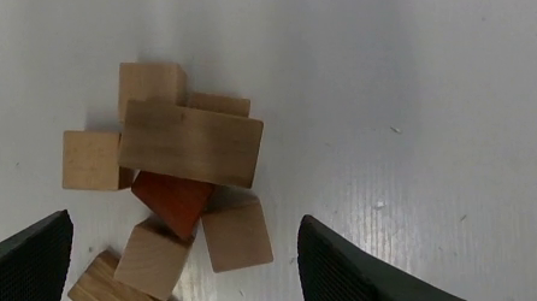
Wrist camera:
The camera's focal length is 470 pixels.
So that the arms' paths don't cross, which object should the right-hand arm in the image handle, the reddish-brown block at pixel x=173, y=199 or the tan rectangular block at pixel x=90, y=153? The reddish-brown block.
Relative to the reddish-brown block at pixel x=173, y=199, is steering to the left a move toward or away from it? Toward.
